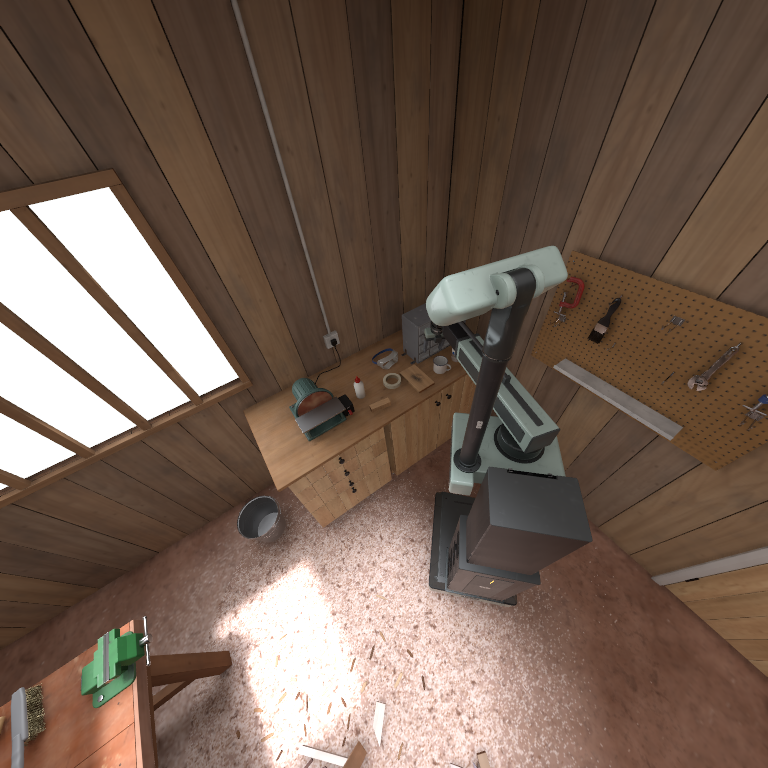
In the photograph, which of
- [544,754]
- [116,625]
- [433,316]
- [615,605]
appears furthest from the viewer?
[116,625]

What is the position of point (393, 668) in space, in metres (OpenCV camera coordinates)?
(0.053, 1.583, 1.622)

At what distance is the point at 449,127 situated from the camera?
1458 mm

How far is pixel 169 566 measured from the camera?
205.8 centimetres

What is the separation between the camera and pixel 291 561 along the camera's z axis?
2013 millimetres

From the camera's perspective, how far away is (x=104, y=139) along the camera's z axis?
880 mm

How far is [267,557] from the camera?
204.2cm

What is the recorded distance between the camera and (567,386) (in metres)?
1.646

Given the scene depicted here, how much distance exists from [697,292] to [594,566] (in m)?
1.711

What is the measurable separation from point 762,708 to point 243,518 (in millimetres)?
2956

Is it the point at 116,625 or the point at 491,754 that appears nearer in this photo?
the point at 491,754

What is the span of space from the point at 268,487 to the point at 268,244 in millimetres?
1869

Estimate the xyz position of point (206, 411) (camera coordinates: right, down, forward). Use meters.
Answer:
(-0.999, 0.155, 1.640)

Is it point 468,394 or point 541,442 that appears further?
point 468,394

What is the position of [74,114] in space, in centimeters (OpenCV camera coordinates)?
(-87.6, -76.2, 82.5)

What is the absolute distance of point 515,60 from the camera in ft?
3.712

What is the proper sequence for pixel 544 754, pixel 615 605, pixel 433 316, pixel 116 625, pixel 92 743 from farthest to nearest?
pixel 116 625 → pixel 615 605 → pixel 544 754 → pixel 92 743 → pixel 433 316

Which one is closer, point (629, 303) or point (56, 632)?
point (629, 303)

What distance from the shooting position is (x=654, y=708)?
57.00 inches

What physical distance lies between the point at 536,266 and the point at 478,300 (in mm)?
106

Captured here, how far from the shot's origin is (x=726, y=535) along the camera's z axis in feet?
4.320

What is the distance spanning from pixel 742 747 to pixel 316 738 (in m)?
2.010

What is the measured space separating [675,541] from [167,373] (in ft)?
8.912
